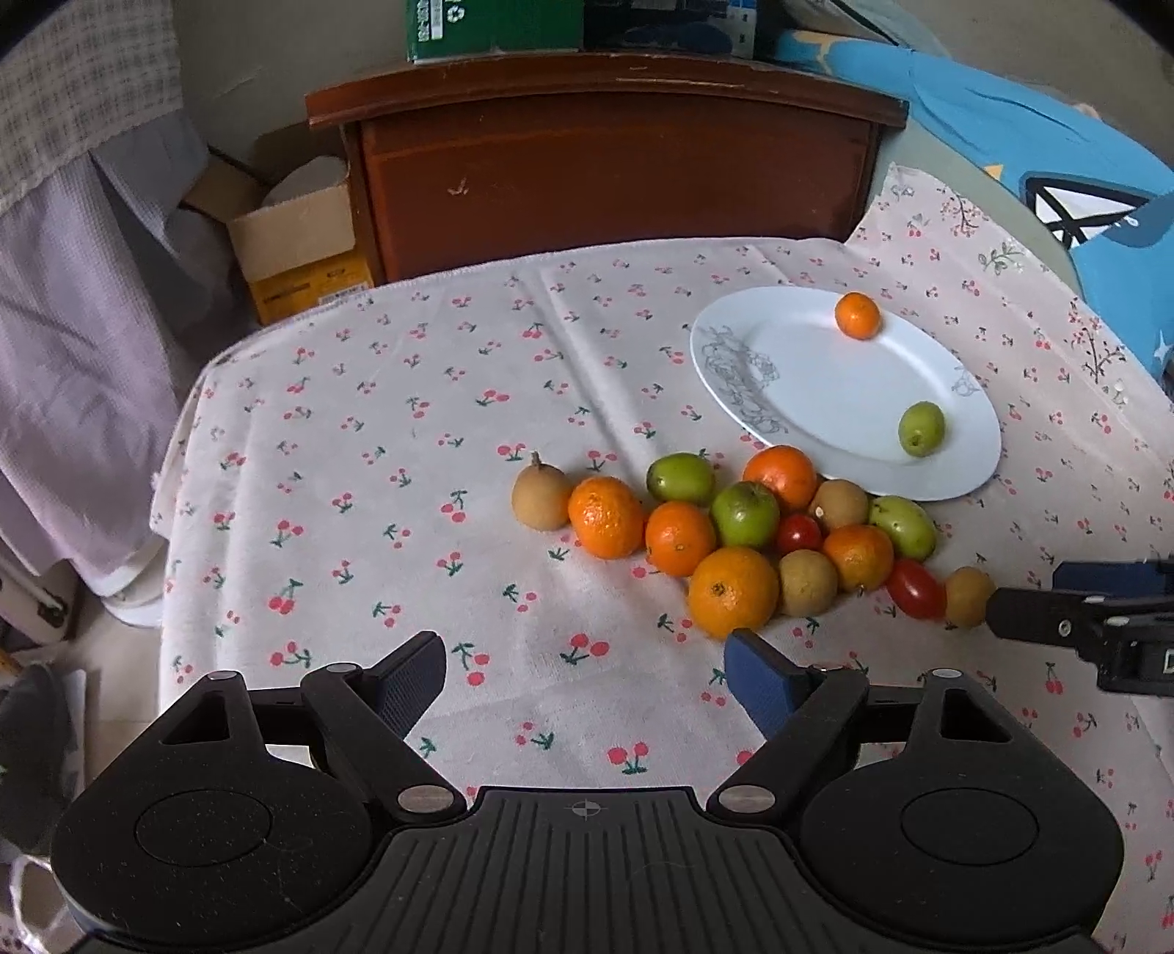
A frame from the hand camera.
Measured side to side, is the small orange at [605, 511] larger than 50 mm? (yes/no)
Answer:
no
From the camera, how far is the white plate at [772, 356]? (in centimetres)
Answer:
32 cm
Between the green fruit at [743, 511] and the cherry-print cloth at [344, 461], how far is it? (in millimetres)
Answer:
196 mm
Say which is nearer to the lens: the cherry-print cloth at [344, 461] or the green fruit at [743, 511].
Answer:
the green fruit
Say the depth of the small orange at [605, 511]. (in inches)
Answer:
8 in
